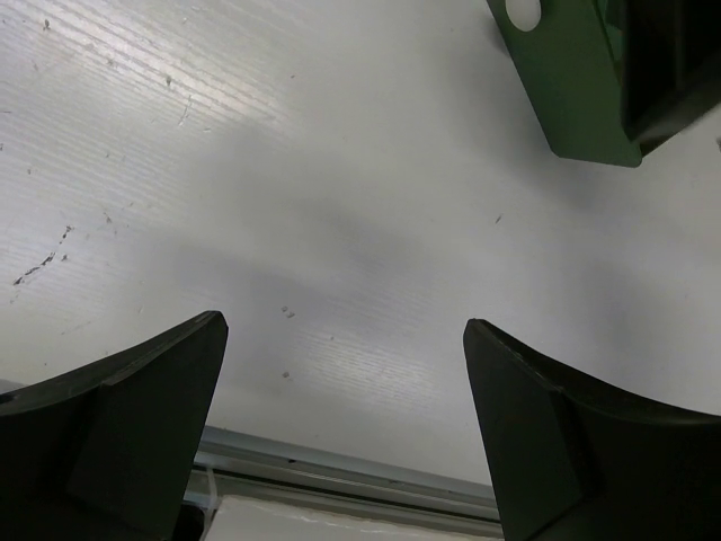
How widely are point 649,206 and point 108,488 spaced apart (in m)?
0.346

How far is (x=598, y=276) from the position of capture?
31.1 centimetres

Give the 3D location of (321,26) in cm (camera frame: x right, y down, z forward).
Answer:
(-1.9, -12.3, 21.8)

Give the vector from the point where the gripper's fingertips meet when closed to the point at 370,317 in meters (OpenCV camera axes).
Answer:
(0.012, 0.009, 0.121)

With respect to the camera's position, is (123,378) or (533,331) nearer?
(123,378)

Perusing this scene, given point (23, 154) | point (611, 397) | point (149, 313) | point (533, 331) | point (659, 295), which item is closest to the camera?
point (611, 397)

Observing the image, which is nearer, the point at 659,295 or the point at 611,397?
the point at 611,397

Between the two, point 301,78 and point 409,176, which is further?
point 409,176

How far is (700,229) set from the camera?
0.325 metres

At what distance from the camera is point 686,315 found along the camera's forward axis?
1.135 feet

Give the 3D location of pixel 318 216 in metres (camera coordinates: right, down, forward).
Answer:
(-0.023, -0.032, 0.244)

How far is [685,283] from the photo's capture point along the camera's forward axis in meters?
0.336

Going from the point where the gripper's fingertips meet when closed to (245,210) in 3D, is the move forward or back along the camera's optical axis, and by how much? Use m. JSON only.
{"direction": "forward", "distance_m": 0.083}

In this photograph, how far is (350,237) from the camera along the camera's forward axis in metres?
0.253

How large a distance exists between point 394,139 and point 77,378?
0.648 feet

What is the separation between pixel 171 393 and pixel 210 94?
0.158 m

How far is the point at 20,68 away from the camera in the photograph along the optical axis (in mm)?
190

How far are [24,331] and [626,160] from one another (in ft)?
1.029

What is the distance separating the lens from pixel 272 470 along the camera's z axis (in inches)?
11.45

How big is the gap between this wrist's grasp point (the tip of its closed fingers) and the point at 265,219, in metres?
0.108

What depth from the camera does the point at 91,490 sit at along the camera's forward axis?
0.255 ft

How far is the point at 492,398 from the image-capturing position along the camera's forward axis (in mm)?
118

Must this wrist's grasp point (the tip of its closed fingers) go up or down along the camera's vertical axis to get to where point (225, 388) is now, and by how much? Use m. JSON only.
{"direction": "down", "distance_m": 0.050}

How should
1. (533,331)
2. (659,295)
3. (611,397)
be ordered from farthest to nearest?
(659,295) > (533,331) > (611,397)

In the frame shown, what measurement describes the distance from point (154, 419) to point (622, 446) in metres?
0.093

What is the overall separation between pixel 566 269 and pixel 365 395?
0.160m

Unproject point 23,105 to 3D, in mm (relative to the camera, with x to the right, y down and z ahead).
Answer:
(-149, -75, 194)
